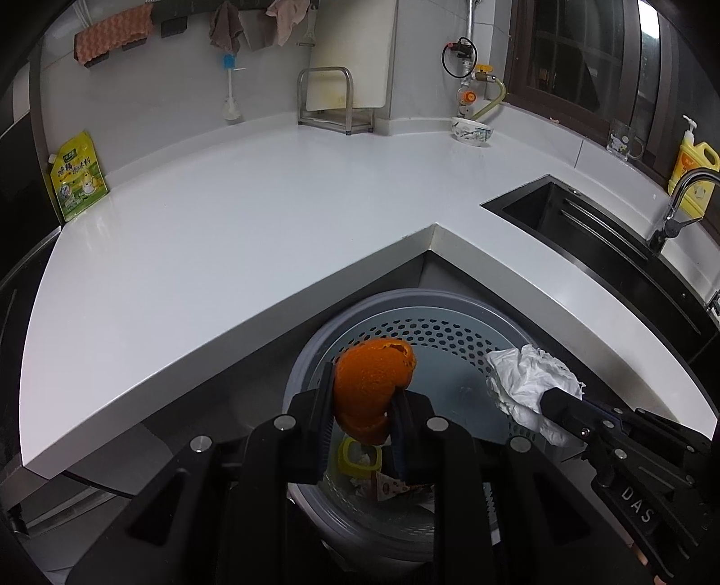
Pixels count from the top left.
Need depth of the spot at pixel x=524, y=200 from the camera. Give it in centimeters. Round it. ~39 cm
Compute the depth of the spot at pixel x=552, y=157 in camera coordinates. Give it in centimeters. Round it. ~54 cm
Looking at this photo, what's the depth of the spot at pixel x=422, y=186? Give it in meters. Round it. ~0.35 m
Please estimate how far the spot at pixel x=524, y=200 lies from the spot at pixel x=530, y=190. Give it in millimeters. ~54 mm
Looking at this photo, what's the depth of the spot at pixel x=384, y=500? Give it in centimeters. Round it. ~31 cm
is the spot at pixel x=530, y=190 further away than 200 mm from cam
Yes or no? Yes
